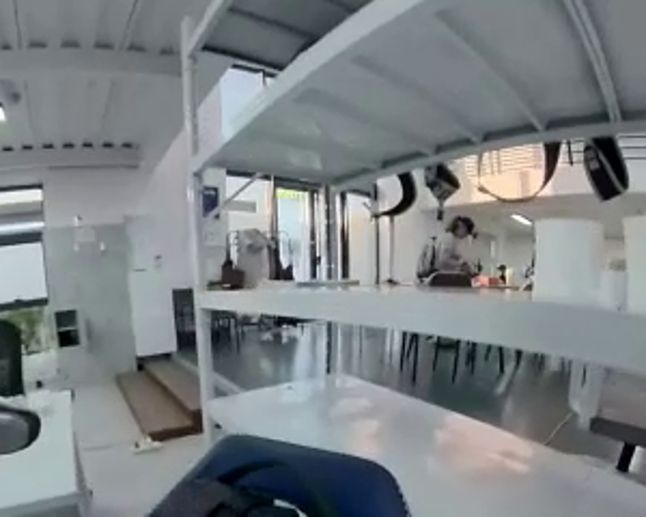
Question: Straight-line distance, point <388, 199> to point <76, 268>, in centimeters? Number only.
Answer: 547.9

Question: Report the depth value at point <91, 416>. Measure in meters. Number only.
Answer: 2.021

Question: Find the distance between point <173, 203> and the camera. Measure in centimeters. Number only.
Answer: 414.5

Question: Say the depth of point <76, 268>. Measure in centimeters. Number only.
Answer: 295.0

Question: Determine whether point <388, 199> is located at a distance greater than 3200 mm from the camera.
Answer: yep

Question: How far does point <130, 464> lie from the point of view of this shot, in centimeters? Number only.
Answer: 143.2

